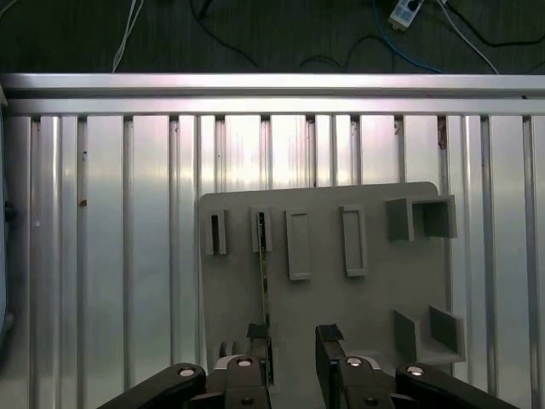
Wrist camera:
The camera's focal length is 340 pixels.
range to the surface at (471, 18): 117 centimetres
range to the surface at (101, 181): 29 centimetres
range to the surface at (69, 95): 29 centimetres
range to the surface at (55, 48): 111 centimetres
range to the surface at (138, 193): 29 centimetres
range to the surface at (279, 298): 28 centimetres
